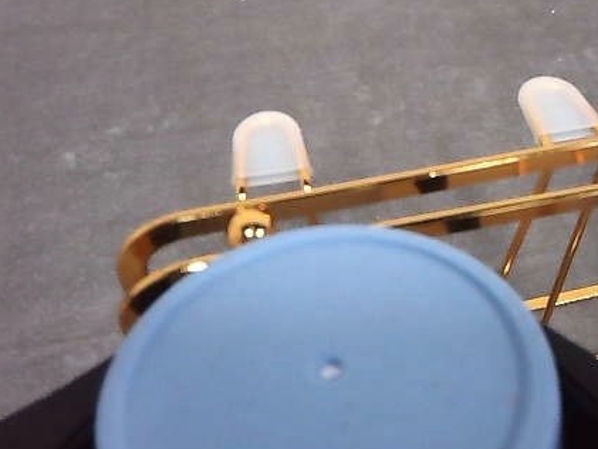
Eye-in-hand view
> Along the viewing direction, how far away is the point at (504,216)?
a: 133 mm
b: 225 mm
a: 133 mm
> Camera distance of the point at (154,124)?
a: 877 mm
b: 191 mm
c: 409 mm
c: 409 mm
> Give the 3D distance separating the point at (563,49) and the point at (154,124).
a: 285 mm
b: 142 mm
a: 285 mm
> What's the camera's distance to the point at (388,354)?
a: 122 mm
b: 83 mm
b: 83 mm
> closer one? the point at (127,318) / the point at (563,49)
a: the point at (127,318)
b: the point at (563,49)
a: the point at (127,318)
> does the point at (152,16) exceed 200 mm in distance from the camera
a: Yes
b: No
a: Yes
> What's the camera depth reading for the point at (333,71)?
a: 436 mm
b: 696 mm
a: 436 mm
